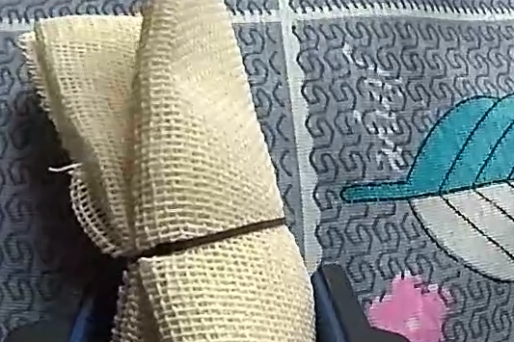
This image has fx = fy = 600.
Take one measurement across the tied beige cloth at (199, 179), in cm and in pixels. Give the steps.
Physical span ≈ 3.9 cm
Endpoints: (73, 207), (272, 164)
Span in pixels = √((272 − 73)² + (207 − 164)²) = 204 px
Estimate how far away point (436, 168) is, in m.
0.141
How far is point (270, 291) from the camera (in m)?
0.098
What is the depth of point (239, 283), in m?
0.096
